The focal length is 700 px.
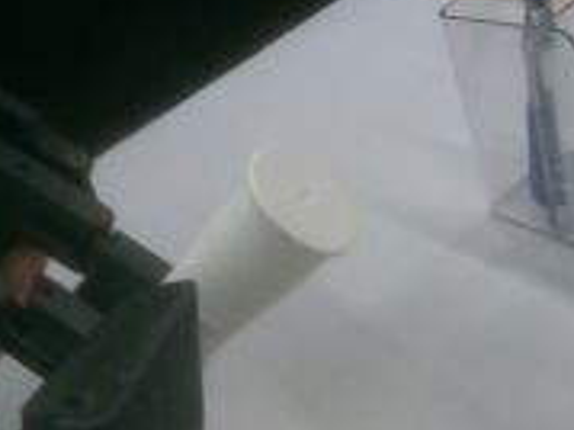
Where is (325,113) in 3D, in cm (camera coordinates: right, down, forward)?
(2.7, -6.6, 46.8)

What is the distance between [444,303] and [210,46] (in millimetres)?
900

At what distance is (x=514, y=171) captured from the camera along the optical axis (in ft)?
0.960

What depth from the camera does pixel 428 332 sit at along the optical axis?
0.929 ft

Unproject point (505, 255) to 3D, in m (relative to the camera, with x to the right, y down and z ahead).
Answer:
(0.097, 0.018, 0.303)

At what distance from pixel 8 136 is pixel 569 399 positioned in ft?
0.654

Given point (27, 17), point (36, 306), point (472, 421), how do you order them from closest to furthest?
point (36, 306), point (472, 421), point (27, 17)

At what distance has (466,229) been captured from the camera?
1.069ft

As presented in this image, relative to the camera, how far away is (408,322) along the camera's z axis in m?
0.292

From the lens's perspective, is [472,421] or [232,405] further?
[232,405]

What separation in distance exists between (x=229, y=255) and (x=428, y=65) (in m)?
0.355

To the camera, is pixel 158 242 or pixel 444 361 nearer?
pixel 444 361

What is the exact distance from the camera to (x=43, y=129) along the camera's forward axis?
210mm

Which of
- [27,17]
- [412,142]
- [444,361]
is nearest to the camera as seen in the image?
[444,361]

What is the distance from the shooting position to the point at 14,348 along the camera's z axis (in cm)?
16.5

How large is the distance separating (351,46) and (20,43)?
23.52 inches

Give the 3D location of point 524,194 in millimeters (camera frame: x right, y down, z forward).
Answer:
(103, -9, 296)

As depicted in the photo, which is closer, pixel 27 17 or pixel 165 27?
pixel 27 17

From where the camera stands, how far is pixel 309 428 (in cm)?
26.7

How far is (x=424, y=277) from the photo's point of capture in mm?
311

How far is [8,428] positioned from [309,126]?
25.1 cm

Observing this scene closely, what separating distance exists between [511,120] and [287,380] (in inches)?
5.53

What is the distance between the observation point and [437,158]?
380mm
